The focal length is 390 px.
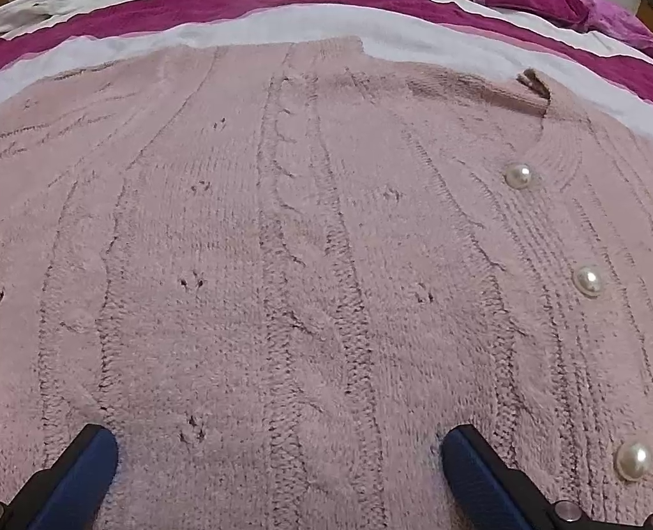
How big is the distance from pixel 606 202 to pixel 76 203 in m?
0.26

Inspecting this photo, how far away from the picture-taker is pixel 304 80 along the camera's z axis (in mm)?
203

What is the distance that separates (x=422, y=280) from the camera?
123 millimetres

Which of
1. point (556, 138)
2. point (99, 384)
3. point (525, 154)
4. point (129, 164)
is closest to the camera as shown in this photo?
point (99, 384)

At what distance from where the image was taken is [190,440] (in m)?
0.08

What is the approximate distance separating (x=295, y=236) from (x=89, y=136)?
0.12 meters

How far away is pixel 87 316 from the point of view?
0.333 feet

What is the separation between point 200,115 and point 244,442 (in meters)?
0.15

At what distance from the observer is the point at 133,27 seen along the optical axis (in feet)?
1.03

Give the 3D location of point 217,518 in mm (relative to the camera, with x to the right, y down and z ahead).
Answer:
(-24, 57, 73)

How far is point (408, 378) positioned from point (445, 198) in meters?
0.08

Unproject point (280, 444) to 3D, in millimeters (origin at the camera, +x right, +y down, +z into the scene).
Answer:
(-10, 43, 87)

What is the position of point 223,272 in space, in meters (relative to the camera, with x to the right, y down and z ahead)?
(-0.031, 0.002, 0.117)

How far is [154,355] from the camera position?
0.318 feet

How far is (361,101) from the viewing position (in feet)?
0.64

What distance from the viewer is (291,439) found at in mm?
88

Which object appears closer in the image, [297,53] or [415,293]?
[415,293]

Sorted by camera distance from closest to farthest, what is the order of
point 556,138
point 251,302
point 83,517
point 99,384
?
point 83,517 → point 99,384 → point 251,302 → point 556,138

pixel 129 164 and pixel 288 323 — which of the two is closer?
pixel 288 323

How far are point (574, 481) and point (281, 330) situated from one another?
0.318 feet

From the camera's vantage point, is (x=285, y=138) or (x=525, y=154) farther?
(x=525, y=154)

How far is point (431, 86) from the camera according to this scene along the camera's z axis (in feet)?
0.72

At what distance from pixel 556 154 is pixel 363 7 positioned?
0.708ft
